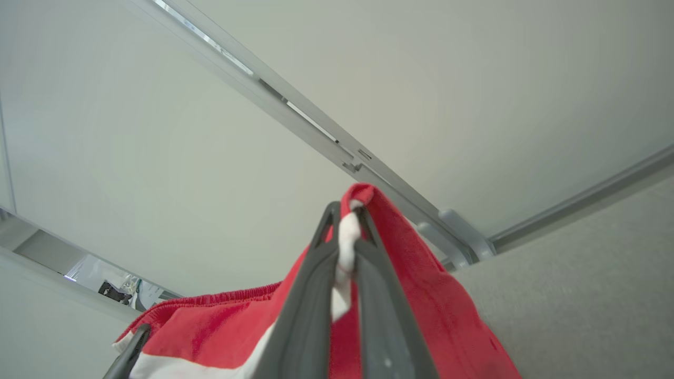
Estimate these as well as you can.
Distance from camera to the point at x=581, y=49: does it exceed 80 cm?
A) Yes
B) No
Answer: B) No
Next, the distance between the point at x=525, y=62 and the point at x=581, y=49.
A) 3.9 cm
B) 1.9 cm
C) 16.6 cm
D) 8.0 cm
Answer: D) 8.0 cm
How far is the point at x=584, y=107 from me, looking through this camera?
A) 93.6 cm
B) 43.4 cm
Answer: B) 43.4 cm
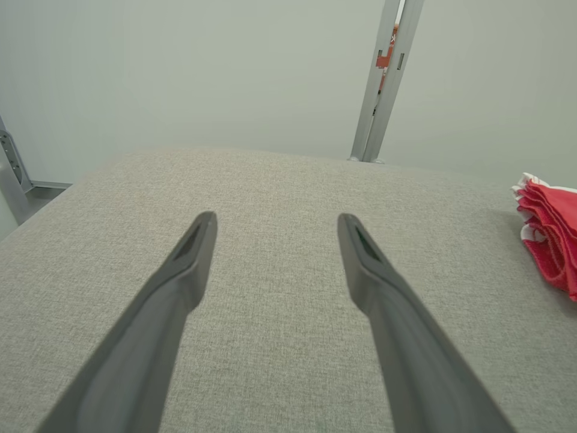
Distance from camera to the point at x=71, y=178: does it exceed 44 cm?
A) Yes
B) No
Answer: A) Yes
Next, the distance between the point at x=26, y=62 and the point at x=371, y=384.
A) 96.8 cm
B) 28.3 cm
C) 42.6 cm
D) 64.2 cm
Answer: A) 96.8 cm
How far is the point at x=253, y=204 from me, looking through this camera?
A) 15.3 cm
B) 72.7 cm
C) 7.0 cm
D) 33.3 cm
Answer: D) 33.3 cm
